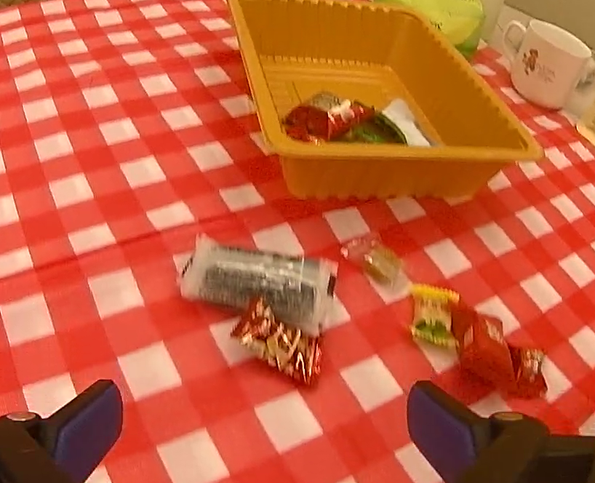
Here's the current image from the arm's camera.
Which is farther away in this picture, the point at (172,455) or the point at (220,28)?

the point at (220,28)

Which is farther away in this picture, the point at (508,395) or the point at (174,409)?

the point at (508,395)

Estimate the distance between the camera and the point at (493,385). Roughly is fine.

approx. 31 centimetres

need distance the point at (174,409) to the point at (508,395)
Roughly is fine.

approx. 20 centimetres

